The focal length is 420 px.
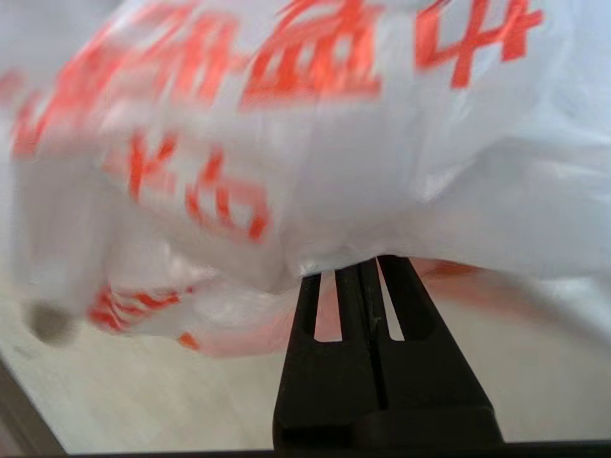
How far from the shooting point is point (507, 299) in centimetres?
36.7

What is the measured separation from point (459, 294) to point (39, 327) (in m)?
0.451

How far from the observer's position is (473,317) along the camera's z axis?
373 millimetres

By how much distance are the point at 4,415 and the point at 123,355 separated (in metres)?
0.141

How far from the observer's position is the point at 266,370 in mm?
421

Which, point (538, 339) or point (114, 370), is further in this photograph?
point (114, 370)

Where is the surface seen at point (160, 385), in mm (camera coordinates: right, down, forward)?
(-155, 168, 443)

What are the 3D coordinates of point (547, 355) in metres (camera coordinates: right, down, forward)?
(0.214, 0.113, 0.359)

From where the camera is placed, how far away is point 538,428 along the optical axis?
1.177 ft

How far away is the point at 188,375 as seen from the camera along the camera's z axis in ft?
1.438

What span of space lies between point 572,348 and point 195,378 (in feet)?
1.195

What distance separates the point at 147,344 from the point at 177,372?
0.145 ft

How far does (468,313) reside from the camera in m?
0.375

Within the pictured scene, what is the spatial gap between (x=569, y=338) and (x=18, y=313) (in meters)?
0.566

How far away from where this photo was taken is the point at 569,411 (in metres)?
0.354

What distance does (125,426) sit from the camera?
450 millimetres

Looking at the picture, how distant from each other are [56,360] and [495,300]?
0.466 m

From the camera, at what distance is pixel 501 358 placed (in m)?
0.367

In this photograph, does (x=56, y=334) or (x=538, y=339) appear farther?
(x=56, y=334)

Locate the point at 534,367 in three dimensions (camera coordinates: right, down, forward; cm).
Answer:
(20.4, 12.3, 36.1)
